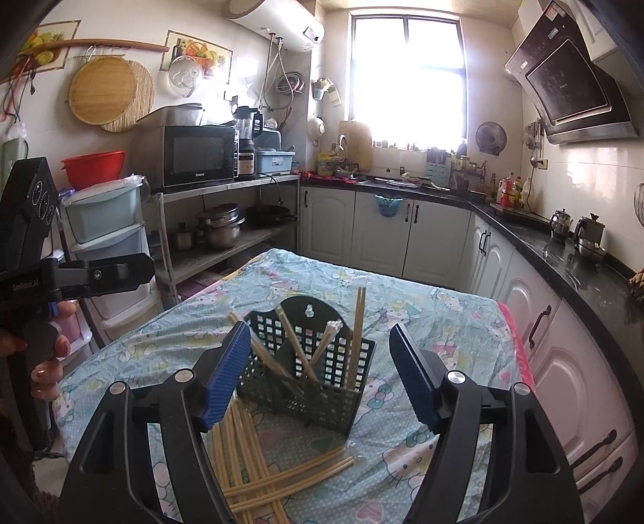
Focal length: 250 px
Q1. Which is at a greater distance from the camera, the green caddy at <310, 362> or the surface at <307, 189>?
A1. The surface at <307, 189>.

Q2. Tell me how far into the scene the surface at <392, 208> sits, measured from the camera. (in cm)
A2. Roughly 156.1 cm.

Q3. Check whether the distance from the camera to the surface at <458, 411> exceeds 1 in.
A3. Yes.

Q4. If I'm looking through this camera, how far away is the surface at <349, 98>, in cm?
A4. Roughly 197.0 cm.

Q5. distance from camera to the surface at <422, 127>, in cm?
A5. Roughly 184.6 cm.

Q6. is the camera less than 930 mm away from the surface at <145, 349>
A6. Yes.

